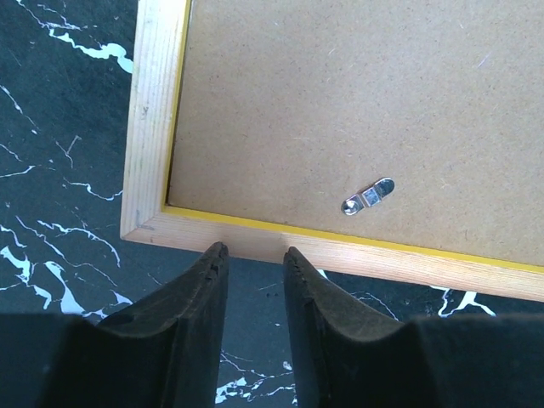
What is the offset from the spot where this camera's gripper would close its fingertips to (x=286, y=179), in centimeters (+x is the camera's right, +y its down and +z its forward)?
(1.3, -2.9, 0.1)

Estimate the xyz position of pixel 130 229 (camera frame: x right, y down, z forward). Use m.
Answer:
(-0.057, 0.010, 0.145)

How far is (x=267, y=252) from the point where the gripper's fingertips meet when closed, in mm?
7

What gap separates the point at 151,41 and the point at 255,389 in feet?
0.603

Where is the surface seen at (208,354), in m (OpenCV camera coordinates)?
(-0.017, 0.040, 0.097)

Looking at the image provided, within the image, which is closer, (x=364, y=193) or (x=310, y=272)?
(x=310, y=272)

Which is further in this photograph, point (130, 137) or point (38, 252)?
point (38, 252)

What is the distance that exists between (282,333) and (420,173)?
0.106 metres

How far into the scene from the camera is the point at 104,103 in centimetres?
14.3

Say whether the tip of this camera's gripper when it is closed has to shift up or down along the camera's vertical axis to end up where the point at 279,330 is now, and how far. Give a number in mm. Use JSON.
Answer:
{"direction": "down", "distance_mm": 47}

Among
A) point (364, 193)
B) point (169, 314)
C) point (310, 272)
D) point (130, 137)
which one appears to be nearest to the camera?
point (169, 314)

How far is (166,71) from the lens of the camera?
12.8 cm

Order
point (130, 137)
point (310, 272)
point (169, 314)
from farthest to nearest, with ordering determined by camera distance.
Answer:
point (130, 137) > point (310, 272) > point (169, 314)

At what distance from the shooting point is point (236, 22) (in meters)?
0.129

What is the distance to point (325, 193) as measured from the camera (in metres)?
0.154

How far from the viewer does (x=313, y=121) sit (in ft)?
0.469

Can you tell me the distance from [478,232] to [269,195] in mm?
97

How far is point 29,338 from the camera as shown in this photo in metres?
0.032

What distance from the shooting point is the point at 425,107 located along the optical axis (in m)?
0.146

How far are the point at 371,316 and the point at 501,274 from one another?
126mm

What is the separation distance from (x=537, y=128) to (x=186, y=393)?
0.541 ft

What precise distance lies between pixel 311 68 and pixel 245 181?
0.163ft

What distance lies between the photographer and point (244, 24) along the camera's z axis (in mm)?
129

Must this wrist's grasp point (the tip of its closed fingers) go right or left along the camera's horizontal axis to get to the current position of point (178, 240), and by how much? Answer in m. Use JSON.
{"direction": "left", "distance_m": 0.031}

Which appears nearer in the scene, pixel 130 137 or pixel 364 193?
pixel 130 137

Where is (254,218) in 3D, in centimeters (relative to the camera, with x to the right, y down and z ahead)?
(-0.7, 0.6, 15.4)

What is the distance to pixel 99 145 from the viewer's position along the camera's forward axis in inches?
5.86
